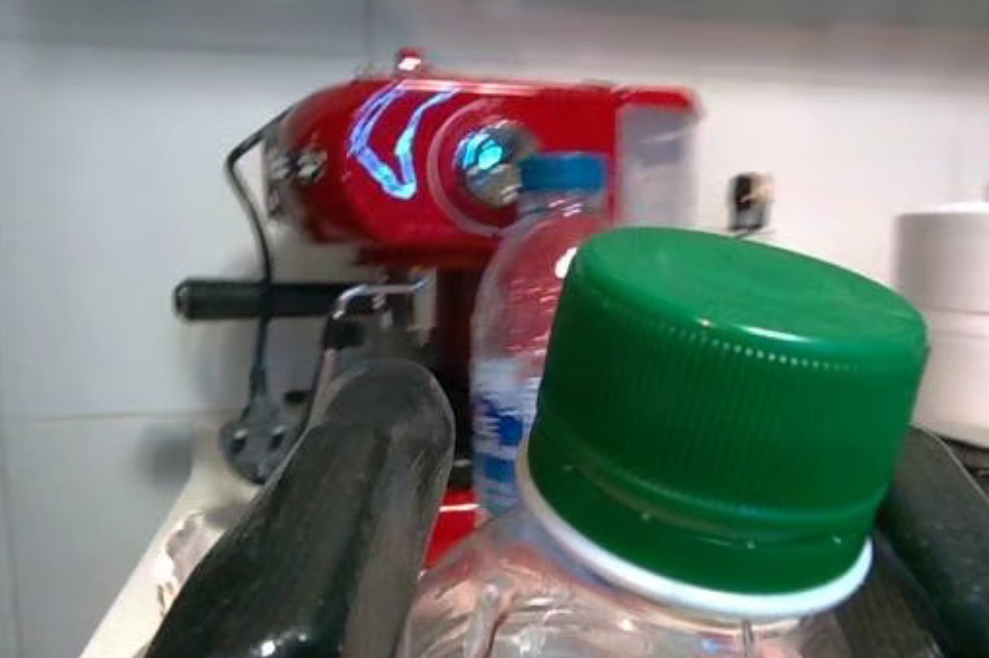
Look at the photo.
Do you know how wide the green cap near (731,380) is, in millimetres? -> About 29 millimetres across.
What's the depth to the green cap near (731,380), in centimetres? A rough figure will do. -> Looks like 6 centimetres.
